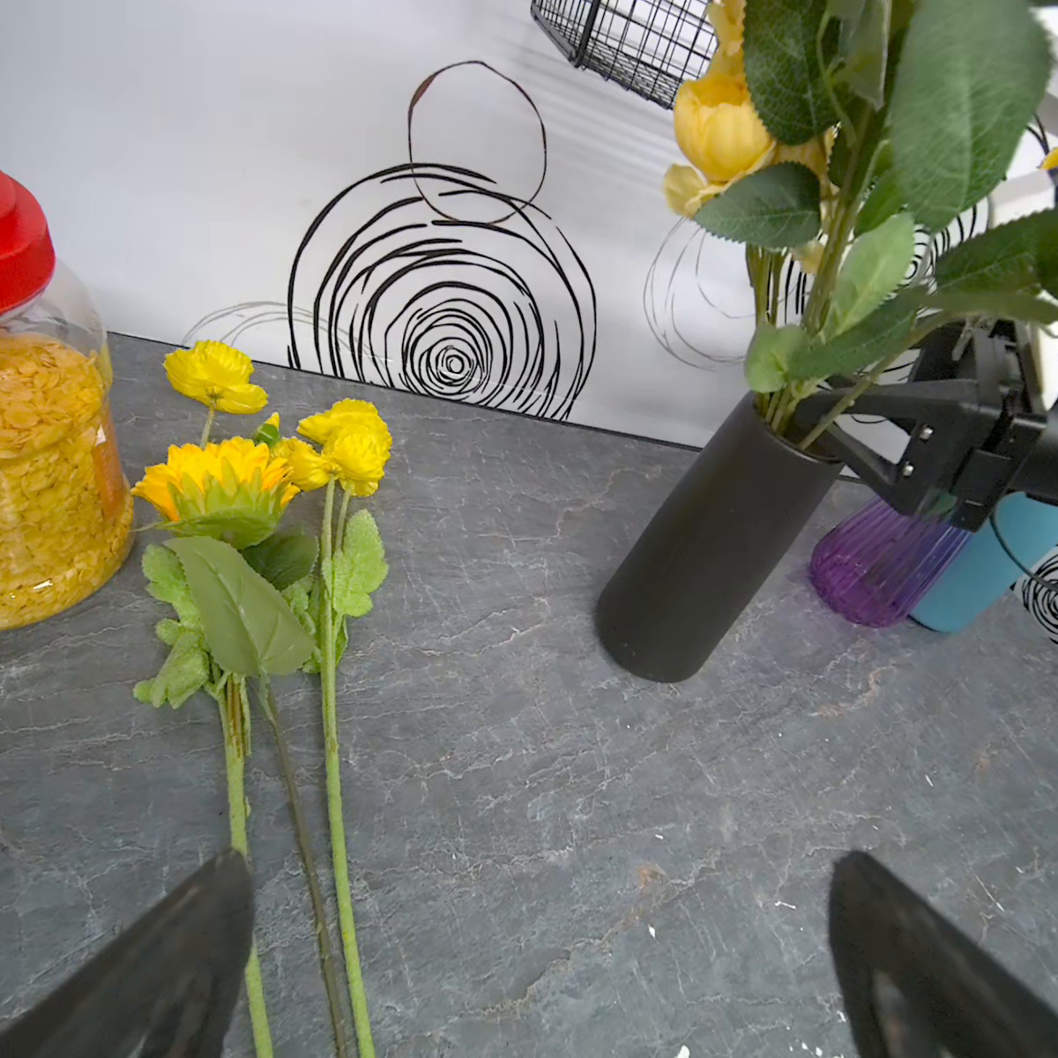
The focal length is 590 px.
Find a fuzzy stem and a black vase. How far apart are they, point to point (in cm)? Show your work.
Fuzzy stem: at (329, 604), depth ≈ 38.5 cm
Black vase: at (722, 531), depth ≈ 37.3 cm
Offset across the image ≈ 25.6 cm
Depth offset = 38.5 − 37.3 = 1.2 cm
Distance = √(offset across the image² + depth offset²) = √(25.6² + 1.2²) = 25.6 cm
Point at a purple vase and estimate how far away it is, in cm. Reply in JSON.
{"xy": [881, 560], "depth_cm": 57.1}
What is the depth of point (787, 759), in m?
0.464
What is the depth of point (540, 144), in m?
0.513
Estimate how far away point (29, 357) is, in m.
0.268
